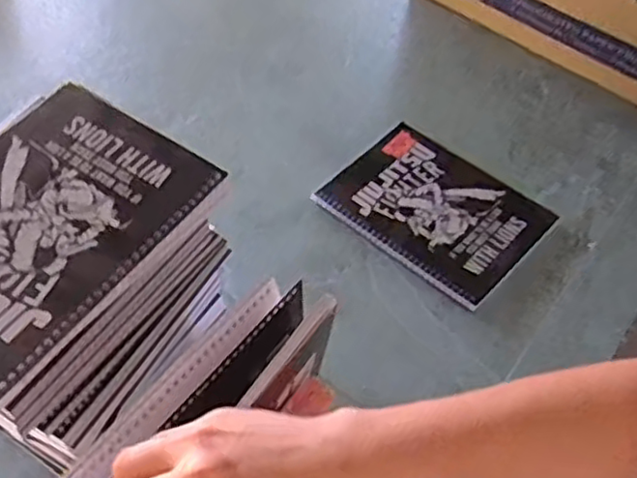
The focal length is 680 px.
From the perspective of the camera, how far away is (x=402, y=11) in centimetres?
88.3

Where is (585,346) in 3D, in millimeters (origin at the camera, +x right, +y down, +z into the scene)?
(238, 97, 625)

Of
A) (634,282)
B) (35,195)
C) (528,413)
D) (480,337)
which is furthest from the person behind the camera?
(634,282)

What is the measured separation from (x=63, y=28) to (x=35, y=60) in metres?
0.06

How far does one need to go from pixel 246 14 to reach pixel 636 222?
1.674 feet

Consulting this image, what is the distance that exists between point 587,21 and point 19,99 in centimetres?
65.6

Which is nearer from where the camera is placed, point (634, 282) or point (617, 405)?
point (617, 405)

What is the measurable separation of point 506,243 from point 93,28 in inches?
22.14

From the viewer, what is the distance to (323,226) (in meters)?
0.67

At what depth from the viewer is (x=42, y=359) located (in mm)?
346

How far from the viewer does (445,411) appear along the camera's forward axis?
1.164 ft

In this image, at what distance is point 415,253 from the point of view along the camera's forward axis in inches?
26.07

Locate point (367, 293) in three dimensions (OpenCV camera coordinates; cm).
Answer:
(4.4, 5.0, 61.9)

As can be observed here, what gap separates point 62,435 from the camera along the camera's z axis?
0.43m

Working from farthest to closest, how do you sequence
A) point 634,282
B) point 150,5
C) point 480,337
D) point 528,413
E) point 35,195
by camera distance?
point 150,5 → point 634,282 → point 480,337 → point 35,195 → point 528,413

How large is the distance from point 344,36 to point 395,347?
44.3cm

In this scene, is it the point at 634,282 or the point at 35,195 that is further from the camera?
the point at 634,282

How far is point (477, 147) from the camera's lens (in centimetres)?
74.9

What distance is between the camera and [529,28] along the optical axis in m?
0.86

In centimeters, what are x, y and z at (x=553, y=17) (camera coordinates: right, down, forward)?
(27.1, -25.6, 83.3)

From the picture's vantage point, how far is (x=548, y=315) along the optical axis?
644 millimetres

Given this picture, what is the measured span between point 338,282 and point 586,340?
22.8 centimetres

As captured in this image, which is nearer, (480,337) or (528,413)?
(528,413)
